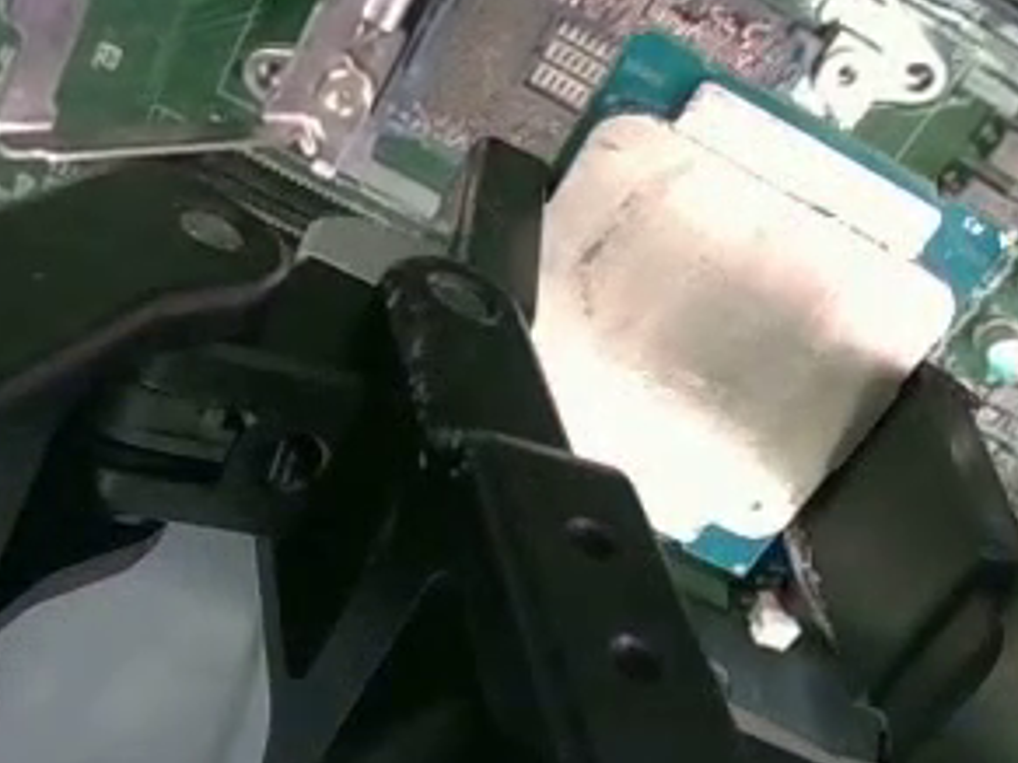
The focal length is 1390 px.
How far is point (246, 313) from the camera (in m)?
0.105
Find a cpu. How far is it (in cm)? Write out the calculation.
Pixel: (725, 337)
Endpoints: (547, 211), (883, 412)
Apparent span = sqrt((883 - 547)^2 + (412 - 211)^2) = 392 px
Physical span ≈ 4.3 cm
Distance from the camera = focal length * physical span / apparent span = 1390 * 4.3 / 392 = 15.2 cm
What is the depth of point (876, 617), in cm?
14.1
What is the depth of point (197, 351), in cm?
10.2
